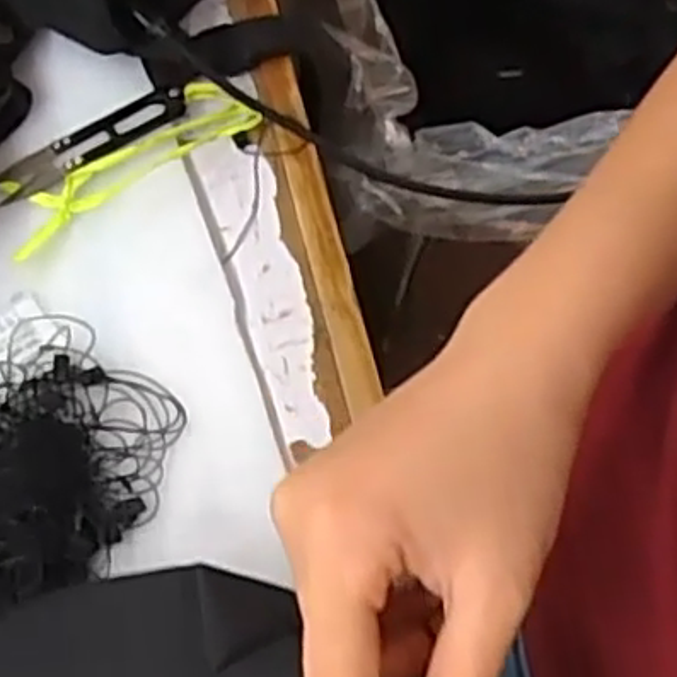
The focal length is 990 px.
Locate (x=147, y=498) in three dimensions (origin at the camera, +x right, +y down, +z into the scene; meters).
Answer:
(-0.079, 0.065, 0.406)

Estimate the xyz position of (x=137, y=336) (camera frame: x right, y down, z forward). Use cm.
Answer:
(-9.0, -0.1, 43.7)

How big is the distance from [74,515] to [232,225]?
156 mm

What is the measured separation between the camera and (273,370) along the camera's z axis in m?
0.44

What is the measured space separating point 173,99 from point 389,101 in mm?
260

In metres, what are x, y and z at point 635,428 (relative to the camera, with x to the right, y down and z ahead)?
(0.098, 0.029, 0.340)

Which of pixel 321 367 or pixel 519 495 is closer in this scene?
pixel 519 495

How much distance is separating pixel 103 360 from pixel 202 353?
4.3 centimetres

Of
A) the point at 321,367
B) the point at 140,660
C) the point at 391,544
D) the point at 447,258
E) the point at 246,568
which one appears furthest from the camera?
the point at 447,258

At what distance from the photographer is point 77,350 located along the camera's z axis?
1.406 ft

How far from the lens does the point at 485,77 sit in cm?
116.3

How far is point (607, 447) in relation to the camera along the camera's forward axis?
1.147 feet

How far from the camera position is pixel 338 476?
0.27 metres

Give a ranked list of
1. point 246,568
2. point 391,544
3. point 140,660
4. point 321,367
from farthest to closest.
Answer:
point 321,367, point 246,568, point 140,660, point 391,544

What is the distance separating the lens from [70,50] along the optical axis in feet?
1.62

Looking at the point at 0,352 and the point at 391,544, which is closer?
the point at 391,544

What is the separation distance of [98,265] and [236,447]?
0.11 m

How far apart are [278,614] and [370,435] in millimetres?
70

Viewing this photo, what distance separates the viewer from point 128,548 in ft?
1.31

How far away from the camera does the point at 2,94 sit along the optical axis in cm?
47.0

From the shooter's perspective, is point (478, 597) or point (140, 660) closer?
point (478, 597)

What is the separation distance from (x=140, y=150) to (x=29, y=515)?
183 mm

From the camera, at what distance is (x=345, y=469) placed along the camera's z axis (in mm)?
268
